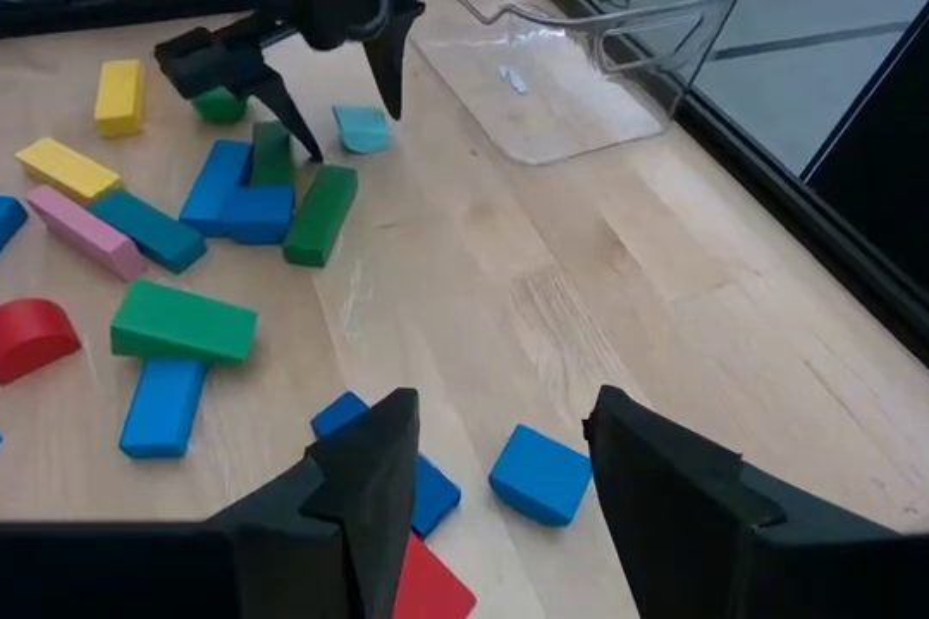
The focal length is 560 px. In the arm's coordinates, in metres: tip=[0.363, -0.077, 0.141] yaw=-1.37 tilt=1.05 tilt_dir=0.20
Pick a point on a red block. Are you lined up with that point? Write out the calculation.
Red block: pixel (28, 336)
Spot straight below the gripper: (483, 594)
Error right in the picture: about -0.215 m
Error up in the picture: about 0.104 m
Picture right, in the arm's axes = (cos(yaw), sin(yaw)) = (cos(-1.37), sin(-1.37)) = (0.199, -0.980)
Picture up, in the arm's axes = (-sin(yaw), cos(yaw)) = (0.980, 0.199)
Move = error right * picture right + error up * picture up = -0.215 * (0.199, -0.980) + 0.104 * (0.980, 0.199) = (0.059, 0.231) m
New position = tip + move = (0.363, -0.077) + (0.059, 0.231) = (0.422, 0.154) m
Length of the move = sqrt(0.059^2 + 0.231^2) = 0.238 m
Lined up (within 0.02 m)? 0.238 >= 0.02, so no
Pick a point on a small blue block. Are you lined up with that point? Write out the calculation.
Small blue block: pixel (541, 475)
Spot straight below the gripper: (483, 594)
Error right in the picture: about 0.025 m
Error up in the picture: about 0.042 m
Picture right, in the arm's axes = (cos(yaw), sin(yaw)) = (cos(-1.37), sin(-1.37)) = (0.199, -0.980)
Picture up, in the arm's axes = (-sin(yaw), cos(yaw)) = (0.980, 0.199)
Move = error right * picture right + error up * picture up = 0.025 * (0.199, -0.980) + 0.042 * (0.980, 0.199) = (0.046, -0.016) m
New position = tip + move = (0.363, -0.077) + (0.046, -0.016) = (0.409, -0.093) m
Length of the move = sqrt(0.046^2 + (-0.016)^2) = 0.049 m
Lined up (within 0.02 m)? 0.049 >= 0.02, so no
